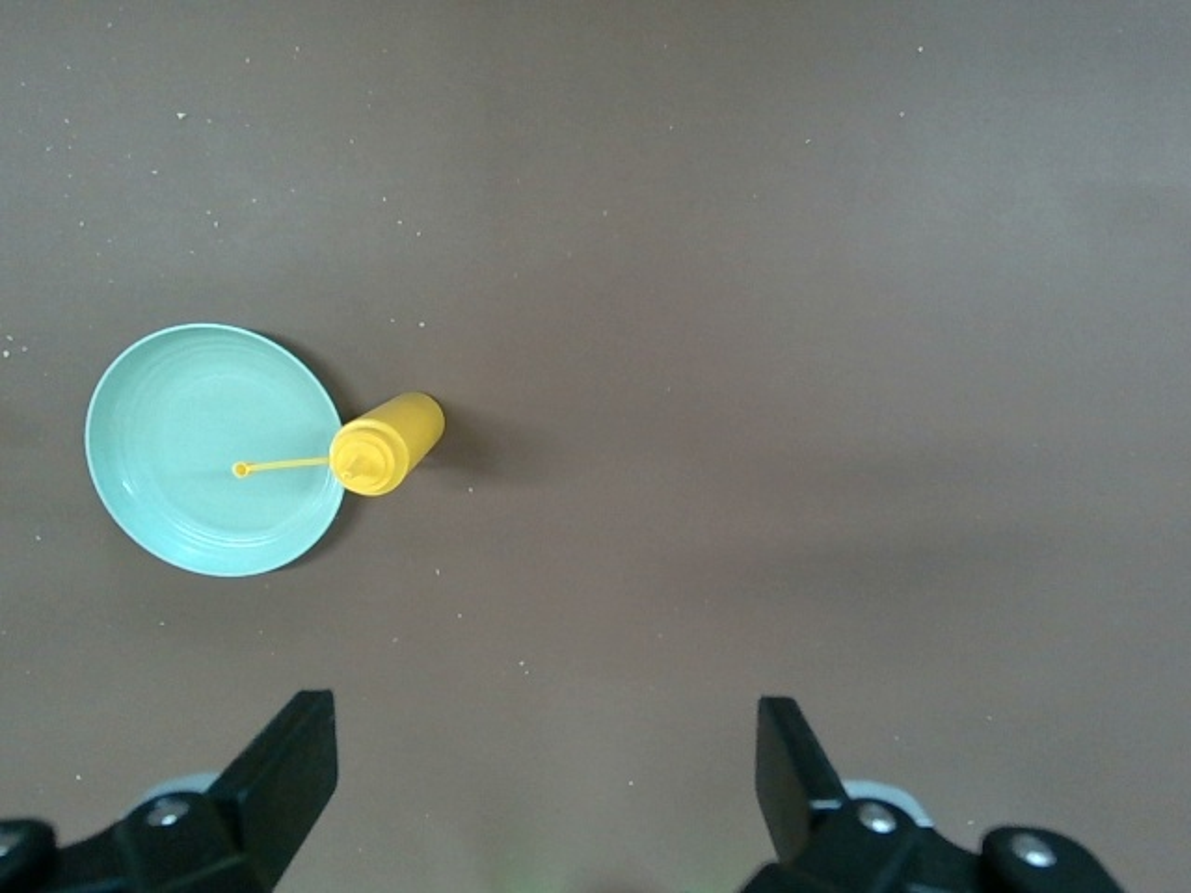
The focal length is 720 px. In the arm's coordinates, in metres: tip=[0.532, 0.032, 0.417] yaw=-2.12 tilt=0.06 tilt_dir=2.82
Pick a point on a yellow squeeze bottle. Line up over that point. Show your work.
Yellow squeeze bottle: at (378, 447)
Where the gripper would land: (574, 435)
Gap right in the picture ≈ -0.113 m
Gap up in the picture ≈ 0.018 m
Picture right, in the arm's axes = (cos(yaw), sin(yaw)) = (cos(-2.12), sin(-2.12)) = (-0.522, -0.853)
Picture up, in the arm's axes = (-sin(yaw), cos(yaw)) = (0.853, -0.522)
Move = gap right * picture right + gap up * picture up = -0.113 * (-0.522, -0.853) + 0.018 * (0.853, -0.522) = (0.074, 0.087) m
Target = tip + move = (0.532, 0.032) + (0.074, 0.087) = (0.606, 0.119) m
Distance to move = sqrt(0.074^2 + 0.087^2) = 0.114 m
Lined up already (within 0.02 m)? 0.114 >= 0.02, so no
